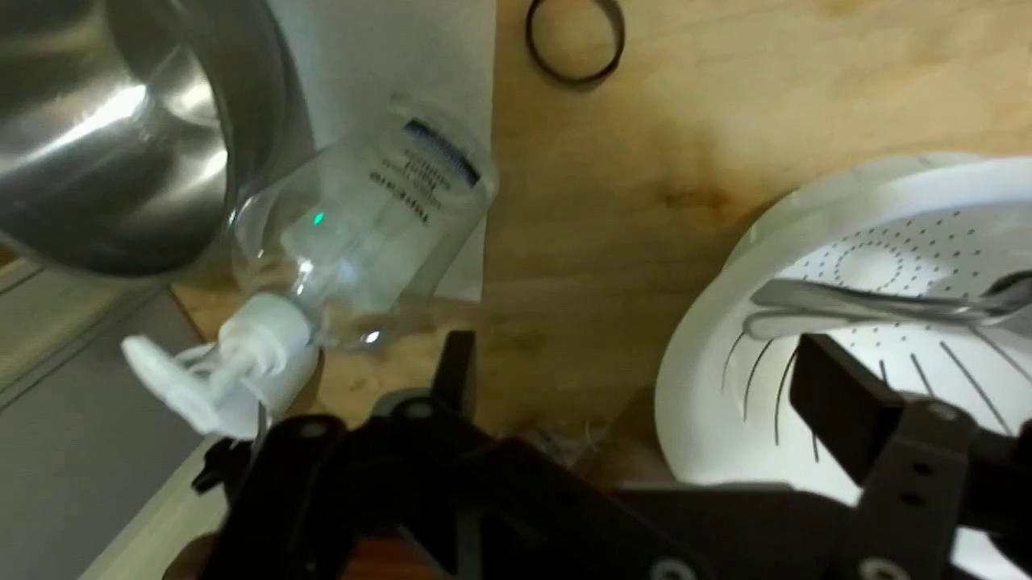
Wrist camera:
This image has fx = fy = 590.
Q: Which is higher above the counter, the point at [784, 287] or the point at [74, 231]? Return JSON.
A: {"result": "point at [74, 231]"}
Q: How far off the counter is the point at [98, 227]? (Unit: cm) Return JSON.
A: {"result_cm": 10.7}
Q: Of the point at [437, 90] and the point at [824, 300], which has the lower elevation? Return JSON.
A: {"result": "point at [437, 90]"}
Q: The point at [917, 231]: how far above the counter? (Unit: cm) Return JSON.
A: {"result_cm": 1.9}
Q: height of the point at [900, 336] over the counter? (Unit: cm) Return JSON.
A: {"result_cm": 2.3}
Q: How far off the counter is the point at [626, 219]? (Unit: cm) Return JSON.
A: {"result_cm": 0.0}
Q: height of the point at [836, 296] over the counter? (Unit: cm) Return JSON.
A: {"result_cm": 4.6}
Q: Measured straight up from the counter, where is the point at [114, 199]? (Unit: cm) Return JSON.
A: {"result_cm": 8.1}
